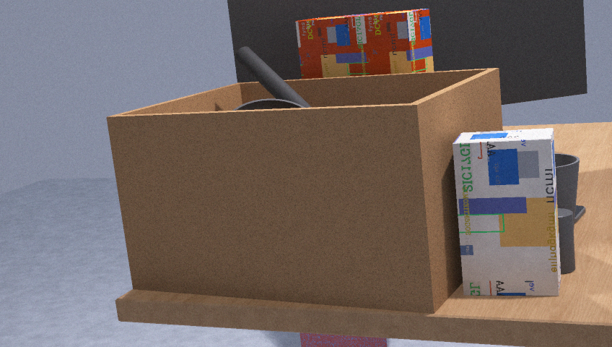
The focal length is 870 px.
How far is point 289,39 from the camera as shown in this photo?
4.586 ft

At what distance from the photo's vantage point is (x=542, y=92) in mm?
1492

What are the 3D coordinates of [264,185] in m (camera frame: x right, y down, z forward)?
(-0.046, 0.013, 0.968)

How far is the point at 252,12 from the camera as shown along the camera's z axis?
138.0 cm

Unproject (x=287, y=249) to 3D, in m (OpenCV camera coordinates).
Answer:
(-0.021, 0.085, 0.973)

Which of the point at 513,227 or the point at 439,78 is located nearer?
the point at 513,227

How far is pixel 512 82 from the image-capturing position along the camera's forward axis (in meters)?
1.48

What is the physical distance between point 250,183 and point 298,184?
61mm

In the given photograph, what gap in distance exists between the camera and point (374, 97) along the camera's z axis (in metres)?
1.20

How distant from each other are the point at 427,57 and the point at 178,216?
0.42 metres

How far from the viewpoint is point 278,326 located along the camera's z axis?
3.219 ft

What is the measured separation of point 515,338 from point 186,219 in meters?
0.40

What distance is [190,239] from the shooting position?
40.72 inches

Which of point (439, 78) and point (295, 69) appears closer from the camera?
point (439, 78)

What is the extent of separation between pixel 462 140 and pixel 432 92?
0.24 m

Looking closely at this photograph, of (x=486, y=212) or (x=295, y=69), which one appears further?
(x=295, y=69)

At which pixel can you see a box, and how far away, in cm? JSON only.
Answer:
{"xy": [508, 212], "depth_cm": 91.3}

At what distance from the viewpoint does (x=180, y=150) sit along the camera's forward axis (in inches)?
39.83
